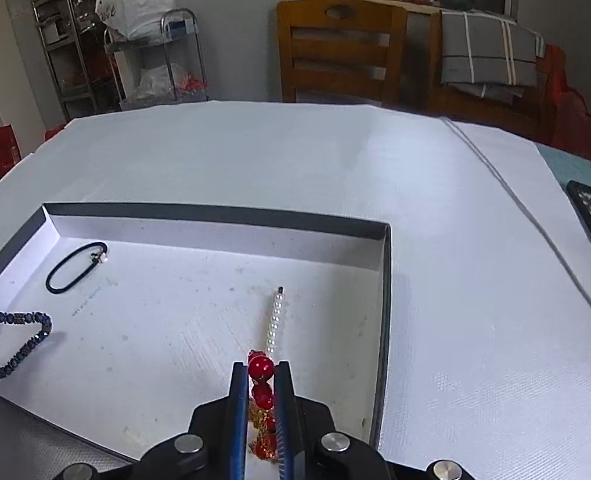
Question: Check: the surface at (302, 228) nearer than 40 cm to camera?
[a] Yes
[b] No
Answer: [a]

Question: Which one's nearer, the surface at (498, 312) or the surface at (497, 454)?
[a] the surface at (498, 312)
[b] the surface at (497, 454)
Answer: [b]

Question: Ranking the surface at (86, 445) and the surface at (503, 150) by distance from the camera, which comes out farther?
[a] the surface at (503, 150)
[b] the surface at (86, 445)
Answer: [a]

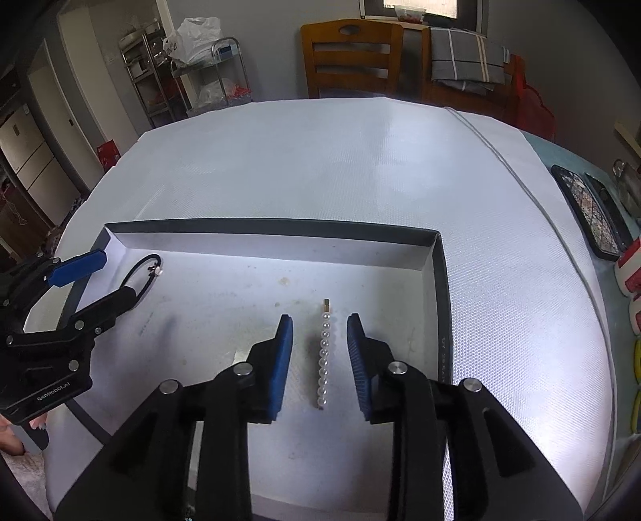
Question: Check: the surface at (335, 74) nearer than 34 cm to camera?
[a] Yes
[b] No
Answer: [b]

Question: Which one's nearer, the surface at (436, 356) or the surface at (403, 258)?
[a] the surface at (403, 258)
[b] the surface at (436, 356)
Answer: [b]

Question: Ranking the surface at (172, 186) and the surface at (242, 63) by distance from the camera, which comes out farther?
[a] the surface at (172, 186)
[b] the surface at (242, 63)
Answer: [b]

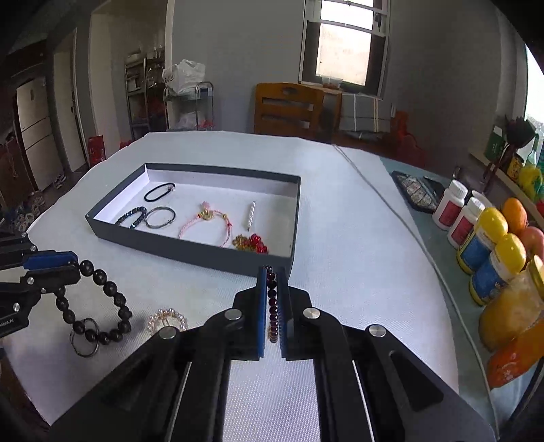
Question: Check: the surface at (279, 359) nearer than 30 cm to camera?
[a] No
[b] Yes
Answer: [b]

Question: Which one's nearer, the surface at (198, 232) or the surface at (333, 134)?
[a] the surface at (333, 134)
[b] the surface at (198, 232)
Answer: [b]

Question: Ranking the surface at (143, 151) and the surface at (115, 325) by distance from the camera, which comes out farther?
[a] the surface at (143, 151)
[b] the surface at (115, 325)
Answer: [a]

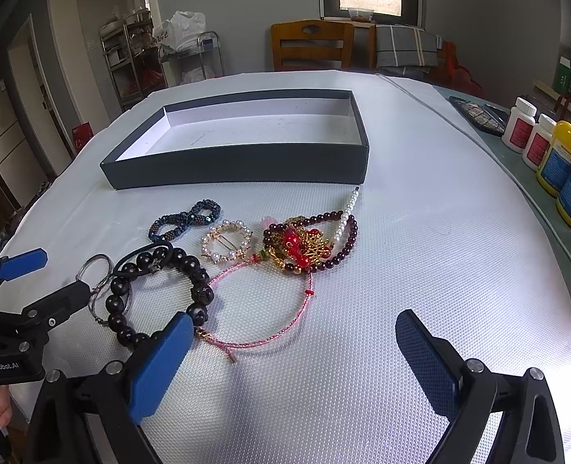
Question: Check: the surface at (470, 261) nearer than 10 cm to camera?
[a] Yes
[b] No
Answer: [b]

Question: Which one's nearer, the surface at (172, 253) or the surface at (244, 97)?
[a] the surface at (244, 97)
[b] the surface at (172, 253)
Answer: [b]

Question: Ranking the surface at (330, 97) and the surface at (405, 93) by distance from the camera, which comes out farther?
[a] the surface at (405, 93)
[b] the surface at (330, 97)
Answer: [a]

